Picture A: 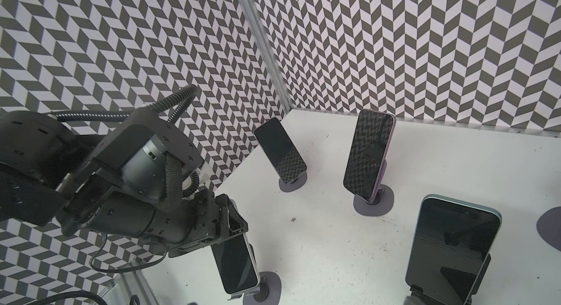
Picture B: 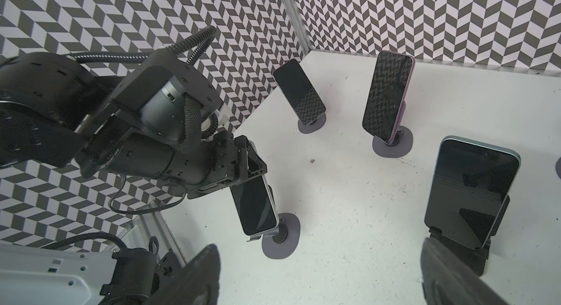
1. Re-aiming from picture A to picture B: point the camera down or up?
Down.
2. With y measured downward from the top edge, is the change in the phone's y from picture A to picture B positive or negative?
Negative.
